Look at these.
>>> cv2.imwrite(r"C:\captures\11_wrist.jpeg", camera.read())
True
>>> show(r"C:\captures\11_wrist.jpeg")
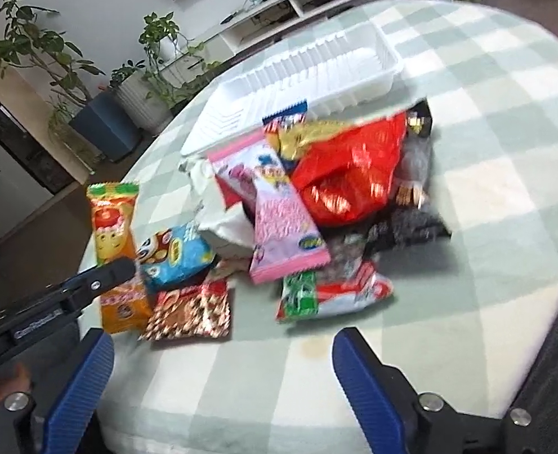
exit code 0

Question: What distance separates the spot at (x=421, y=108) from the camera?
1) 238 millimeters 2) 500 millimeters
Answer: 1

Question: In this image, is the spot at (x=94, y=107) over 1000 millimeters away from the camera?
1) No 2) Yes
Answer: 2

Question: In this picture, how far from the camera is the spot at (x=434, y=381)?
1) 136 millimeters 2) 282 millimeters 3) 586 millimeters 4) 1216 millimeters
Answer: 1

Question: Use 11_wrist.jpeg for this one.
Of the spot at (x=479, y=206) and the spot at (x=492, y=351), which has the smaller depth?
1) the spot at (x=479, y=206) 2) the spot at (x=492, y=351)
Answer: 2

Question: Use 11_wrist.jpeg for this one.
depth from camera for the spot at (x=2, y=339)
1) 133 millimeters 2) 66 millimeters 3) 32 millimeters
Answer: 1

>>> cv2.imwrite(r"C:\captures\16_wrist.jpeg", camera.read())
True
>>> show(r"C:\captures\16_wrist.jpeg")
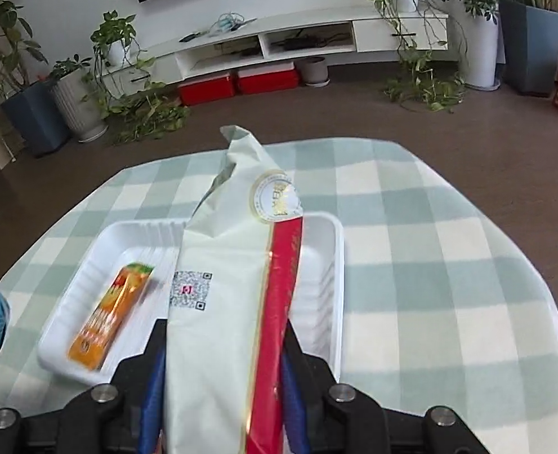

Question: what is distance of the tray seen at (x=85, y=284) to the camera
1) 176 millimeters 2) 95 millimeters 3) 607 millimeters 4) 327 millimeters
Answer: 4

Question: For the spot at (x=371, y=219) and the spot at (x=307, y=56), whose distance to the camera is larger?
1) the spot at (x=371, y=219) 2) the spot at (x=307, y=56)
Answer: 2

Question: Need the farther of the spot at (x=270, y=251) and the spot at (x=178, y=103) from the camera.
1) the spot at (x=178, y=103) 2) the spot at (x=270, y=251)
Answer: 1

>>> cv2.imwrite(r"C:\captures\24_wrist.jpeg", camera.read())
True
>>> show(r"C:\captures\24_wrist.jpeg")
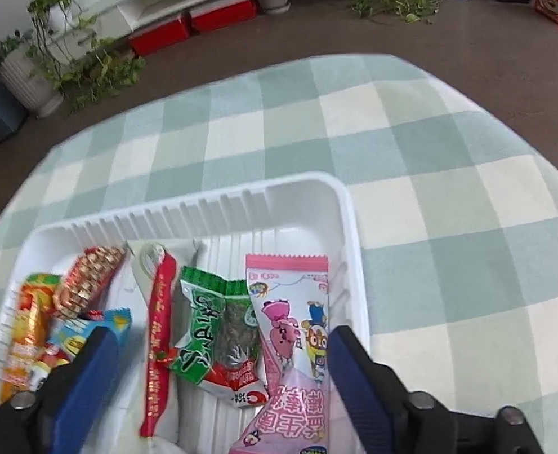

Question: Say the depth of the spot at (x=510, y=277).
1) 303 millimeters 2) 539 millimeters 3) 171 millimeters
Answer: 3

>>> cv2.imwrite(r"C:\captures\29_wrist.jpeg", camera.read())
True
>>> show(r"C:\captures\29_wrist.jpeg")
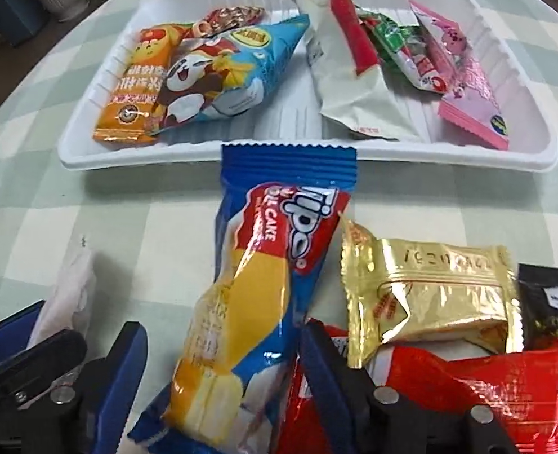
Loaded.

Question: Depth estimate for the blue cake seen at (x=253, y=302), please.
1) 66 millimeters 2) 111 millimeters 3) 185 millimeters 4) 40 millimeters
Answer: 2

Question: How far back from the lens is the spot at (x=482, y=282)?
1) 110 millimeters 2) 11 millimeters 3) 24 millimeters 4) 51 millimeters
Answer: 1

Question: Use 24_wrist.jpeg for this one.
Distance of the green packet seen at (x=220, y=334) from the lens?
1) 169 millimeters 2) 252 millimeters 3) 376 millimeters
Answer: 1

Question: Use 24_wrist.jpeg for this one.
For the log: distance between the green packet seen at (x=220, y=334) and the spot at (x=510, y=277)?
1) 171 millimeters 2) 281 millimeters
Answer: 1

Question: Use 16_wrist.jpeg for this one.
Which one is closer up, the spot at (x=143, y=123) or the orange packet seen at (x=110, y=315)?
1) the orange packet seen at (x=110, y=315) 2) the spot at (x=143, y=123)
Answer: 1

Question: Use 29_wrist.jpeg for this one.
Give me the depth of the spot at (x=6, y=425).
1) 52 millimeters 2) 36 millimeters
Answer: 1

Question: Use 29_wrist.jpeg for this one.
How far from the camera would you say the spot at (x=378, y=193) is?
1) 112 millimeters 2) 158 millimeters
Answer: 2

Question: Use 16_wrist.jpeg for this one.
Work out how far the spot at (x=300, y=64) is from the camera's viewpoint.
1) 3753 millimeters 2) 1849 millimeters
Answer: 2

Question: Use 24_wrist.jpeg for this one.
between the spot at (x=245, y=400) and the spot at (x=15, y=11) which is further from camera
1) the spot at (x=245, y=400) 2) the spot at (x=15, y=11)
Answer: 2

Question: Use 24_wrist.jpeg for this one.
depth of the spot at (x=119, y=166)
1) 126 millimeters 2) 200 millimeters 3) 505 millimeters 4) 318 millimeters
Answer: 4

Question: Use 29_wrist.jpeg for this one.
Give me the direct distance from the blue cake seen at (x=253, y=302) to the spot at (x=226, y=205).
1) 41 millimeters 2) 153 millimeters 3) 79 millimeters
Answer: 1

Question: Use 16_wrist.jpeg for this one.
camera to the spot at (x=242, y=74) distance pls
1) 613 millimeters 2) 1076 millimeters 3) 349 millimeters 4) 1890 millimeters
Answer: 4

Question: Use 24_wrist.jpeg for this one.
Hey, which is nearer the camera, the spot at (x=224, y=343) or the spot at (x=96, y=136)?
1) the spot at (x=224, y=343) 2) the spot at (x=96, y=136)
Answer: 1

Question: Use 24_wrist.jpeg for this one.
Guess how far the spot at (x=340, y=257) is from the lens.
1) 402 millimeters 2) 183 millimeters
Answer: 2

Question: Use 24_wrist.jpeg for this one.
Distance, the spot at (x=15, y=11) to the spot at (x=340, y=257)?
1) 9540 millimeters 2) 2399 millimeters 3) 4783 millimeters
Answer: 2

